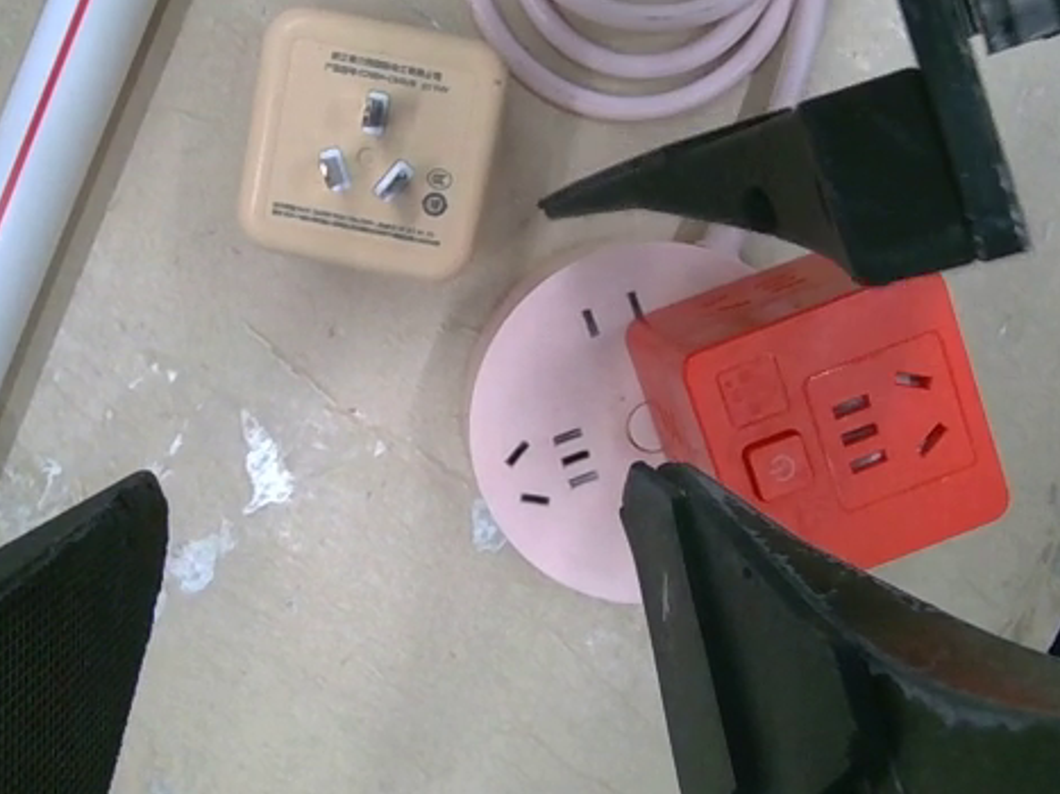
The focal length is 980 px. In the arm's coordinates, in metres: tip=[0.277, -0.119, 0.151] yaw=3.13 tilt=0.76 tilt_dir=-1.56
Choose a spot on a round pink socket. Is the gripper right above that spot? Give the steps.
Round pink socket: at (561, 425)
Going straight down, the gripper lands at: (442, 363)
Gap right in the image: about 0.033 m
Gap up in the image: about -0.014 m
Image right, in the arm's axes = (cos(yaw), sin(yaw)) = (cos(3.13), sin(3.13)) = (-1.000, 0.012)
Image up, in the arm's axes = (-sin(yaw), cos(yaw)) = (-0.012, -1.000)
Move = gap right * image right + gap up * image up = 0.033 * (-1.000, 0.012) + (-0.014) * (-0.012, -1.000) = (-0.033, 0.014) m
Goal = tip + move = (0.277, -0.119) + (-0.033, 0.014) = (0.244, -0.105) m
Length of the move = sqrt((-0.033)^2 + 0.014^2) = 0.036 m
Lined up (within 0.02 m)? 0.036 >= 0.02, so no
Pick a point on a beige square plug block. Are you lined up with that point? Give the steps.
Beige square plug block: at (382, 96)
Going straight down, the gripper lands at: (442, 363)
Gap right in the image: about -0.012 m
Gap up in the image: about 0.069 m
Image right, in the arm's axes = (cos(yaw), sin(yaw)) = (cos(3.13), sin(3.13)) = (-1.000, 0.012)
Image up, in the arm's axes = (-sin(yaw), cos(yaw)) = (-0.012, -1.000)
Move = gap right * image right + gap up * image up = -0.012 * (-1.000, 0.012) + 0.069 * (-0.012, -1.000) = (0.011, -0.069) m
Goal = tip + move = (0.277, -0.119) + (0.011, -0.069) = (0.288, -0.188) m
Length of the move = sqrt(0.011^2 + (-0.069)^2) = 0.070 m
Lined up (within 0.02 m)? 0.070 >= 0.02, so no
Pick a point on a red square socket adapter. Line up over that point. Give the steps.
Red square socket adapter: at (802, 368)
Going straight down, the gripper lands at: (442, 363)
Gap right in the image: about 0.078 m
Gap up in the image: about 0.011 m
Image right, in the arm's axes = (cos(yaw), sin(yaw)) = (cos(3.13), sin(3.13)) = (-1.000, 0.012)
Image up, in the arm's axes = (-sin(yaw), cos(yaw)) = (-0.012, -1.000)
Move = gap right * image right + gap up * image up = 0.078 * (-1.000, 0.012) + 0.011 * (-0.012, -1.000) = (-0.078, -0.010) m
Goal = tip + move = (0.277, -0.119) + (-0.078, -0.010) = (0.199, -0.129) m
Length of the move = sqrt((-0.078)^2 + (-0.010)^2) = 0.079 m
Lined up before the move (within 0.02 m)? 0.079 >= 0.02, so no
